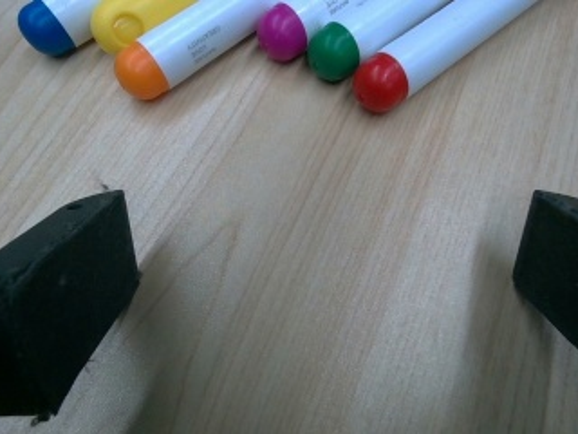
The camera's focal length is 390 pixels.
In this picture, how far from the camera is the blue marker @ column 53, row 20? The blue marker @ column 53, row 20 sits about 4.3 inches away.
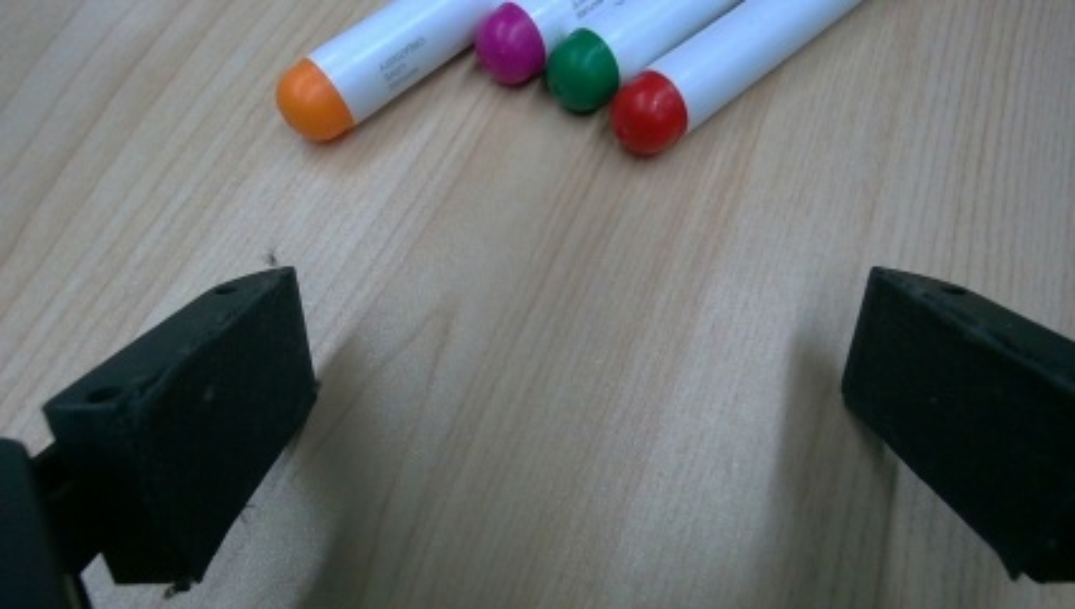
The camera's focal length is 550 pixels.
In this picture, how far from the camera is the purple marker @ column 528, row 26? The purple marker @ column 528, row 26 sits about 4.3 inches away.
